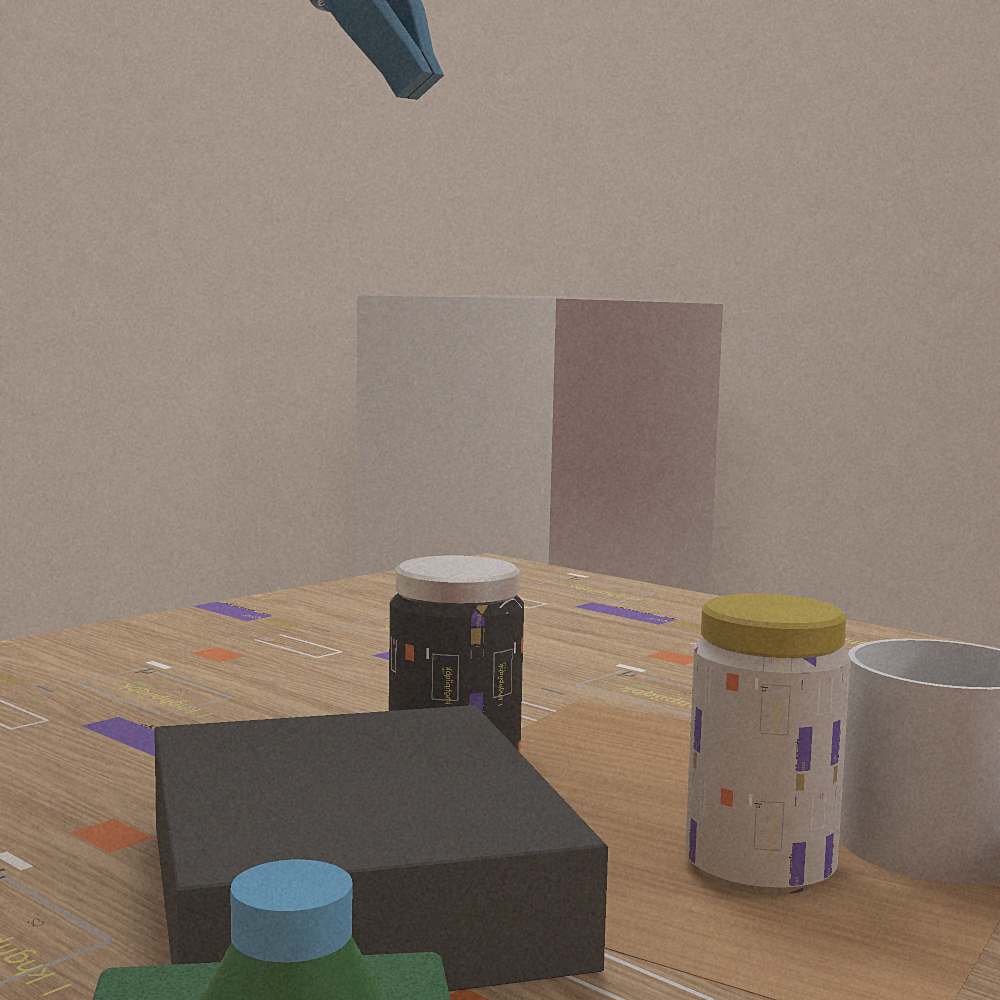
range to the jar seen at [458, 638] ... 0.692 m
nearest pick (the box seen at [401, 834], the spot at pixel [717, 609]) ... the box seen at [401, 834]
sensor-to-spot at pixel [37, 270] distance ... 2.962 m
